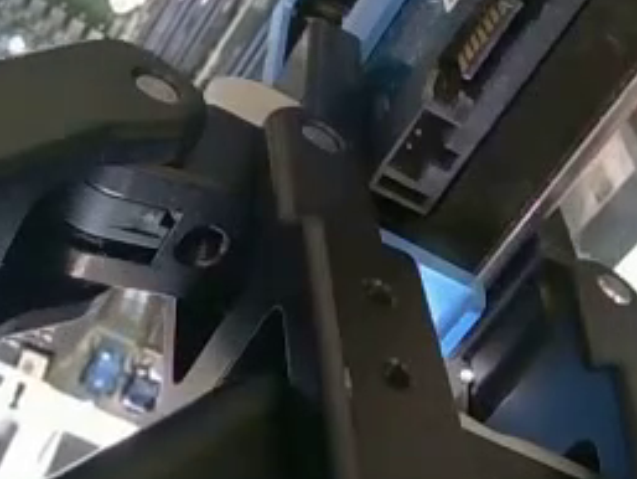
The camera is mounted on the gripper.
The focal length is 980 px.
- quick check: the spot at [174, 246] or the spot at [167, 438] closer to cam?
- The spot at [167, 438]
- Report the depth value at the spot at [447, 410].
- 3.2 in
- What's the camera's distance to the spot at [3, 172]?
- 3.4 in
